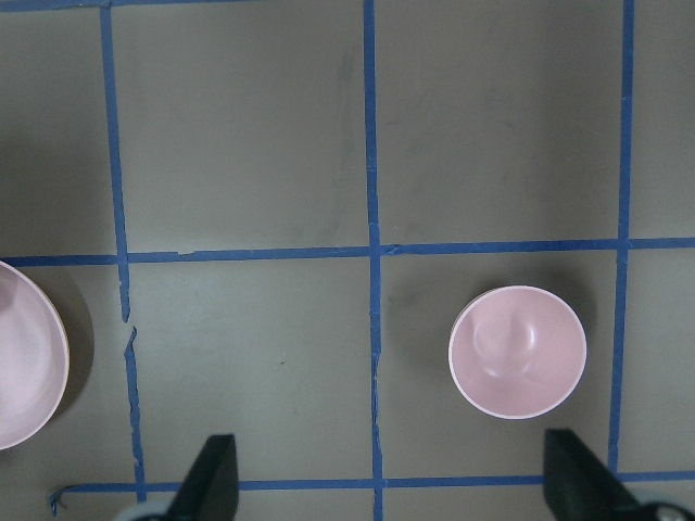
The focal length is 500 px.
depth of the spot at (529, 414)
45.0 centimetres

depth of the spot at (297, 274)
48.4 centimetres

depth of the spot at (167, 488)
51.4 centimetres

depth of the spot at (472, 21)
45.1 centimetres

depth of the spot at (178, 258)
48.3 centimetres

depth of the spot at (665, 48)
45.1 centimetres

